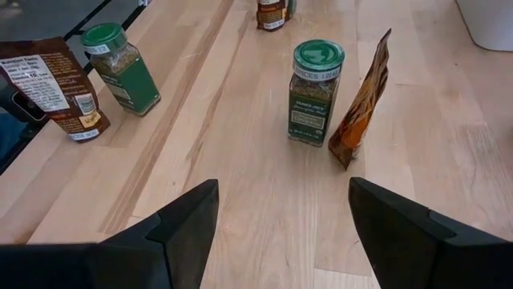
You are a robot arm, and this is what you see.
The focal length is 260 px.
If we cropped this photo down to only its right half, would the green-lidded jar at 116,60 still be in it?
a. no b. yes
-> a
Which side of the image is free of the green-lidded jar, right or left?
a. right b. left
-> a
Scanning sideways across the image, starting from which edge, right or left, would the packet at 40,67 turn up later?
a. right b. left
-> a
